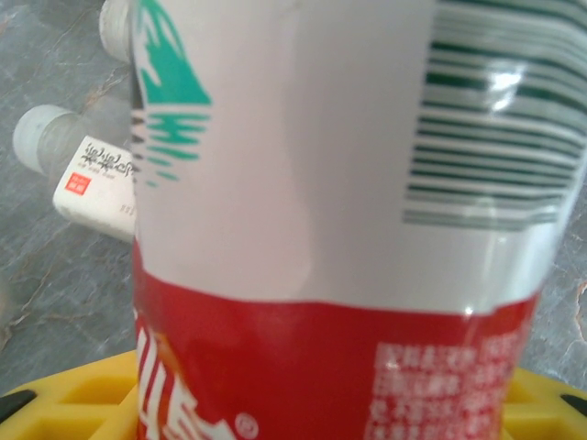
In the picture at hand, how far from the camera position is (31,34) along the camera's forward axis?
26.5 centimetres

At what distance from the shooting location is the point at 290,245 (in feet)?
0.160

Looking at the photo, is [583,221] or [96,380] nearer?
[96,380]

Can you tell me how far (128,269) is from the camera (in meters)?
0.211

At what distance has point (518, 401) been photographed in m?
0.062

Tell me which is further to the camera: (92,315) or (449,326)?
(92,315)

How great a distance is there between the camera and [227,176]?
0.049 meters

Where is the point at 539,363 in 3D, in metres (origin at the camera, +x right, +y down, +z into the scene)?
(0.142, 0.081, 0.203)

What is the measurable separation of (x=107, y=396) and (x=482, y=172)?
7.8cm

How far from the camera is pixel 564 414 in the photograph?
2.25 inches

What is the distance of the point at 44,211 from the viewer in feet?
0.723

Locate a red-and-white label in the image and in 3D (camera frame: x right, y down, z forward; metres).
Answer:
[321, 230], at (0.004, 0.001, 0.048)

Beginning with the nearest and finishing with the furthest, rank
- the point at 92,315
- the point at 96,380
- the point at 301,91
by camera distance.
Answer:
1. the point at 301,91
2. the point at 96,380
3. the point at 92,315

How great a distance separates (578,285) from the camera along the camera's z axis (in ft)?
0.719

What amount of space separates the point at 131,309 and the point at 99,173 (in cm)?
7.8

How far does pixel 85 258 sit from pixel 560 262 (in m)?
0.291

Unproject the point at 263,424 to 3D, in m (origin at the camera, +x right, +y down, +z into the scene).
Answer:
(-0.004, 0.028, 0.050)
